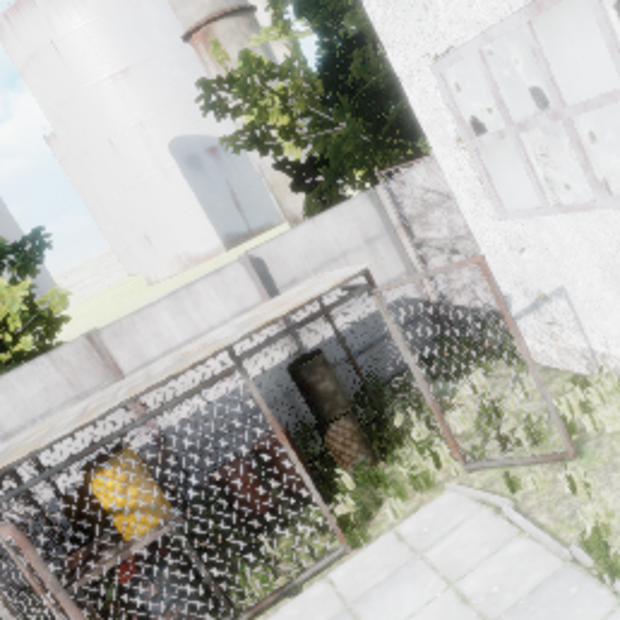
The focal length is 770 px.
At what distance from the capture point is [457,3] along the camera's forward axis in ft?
31.0

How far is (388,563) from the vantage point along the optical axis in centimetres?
949

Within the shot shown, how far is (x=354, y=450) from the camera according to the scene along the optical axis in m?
12.4

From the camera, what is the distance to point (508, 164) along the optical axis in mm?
12472

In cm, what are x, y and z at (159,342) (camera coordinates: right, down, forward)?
(-251, 59, 1502)

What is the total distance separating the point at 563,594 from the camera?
7080mm

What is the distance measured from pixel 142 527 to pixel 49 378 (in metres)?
5.87

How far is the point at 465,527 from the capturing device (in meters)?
9.20

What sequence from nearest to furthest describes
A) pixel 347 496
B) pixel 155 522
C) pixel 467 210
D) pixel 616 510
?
1. pixel 616 510
2. pixel 155 522
3. pixel 347 496
4. pixel 467 210

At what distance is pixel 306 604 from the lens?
970 cm

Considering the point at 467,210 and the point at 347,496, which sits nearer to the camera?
the point at 347,496

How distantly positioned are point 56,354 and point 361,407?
5.49 metres

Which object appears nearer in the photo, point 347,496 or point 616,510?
point 616,510

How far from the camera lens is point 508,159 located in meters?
12.5

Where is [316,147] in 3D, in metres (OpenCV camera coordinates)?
(0.33, -3.98, 19.35)

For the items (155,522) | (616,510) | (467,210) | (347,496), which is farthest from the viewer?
(467,210)

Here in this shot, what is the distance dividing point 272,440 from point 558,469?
5.24 m

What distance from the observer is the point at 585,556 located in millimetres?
7176

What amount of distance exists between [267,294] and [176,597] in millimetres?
6684

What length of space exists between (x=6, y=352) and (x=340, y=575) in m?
8.50

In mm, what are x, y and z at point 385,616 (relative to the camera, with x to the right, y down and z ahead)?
(893, 3364, 8481)

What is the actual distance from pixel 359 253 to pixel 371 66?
4442 millimetres

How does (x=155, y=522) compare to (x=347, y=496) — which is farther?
(x=347, y=496)
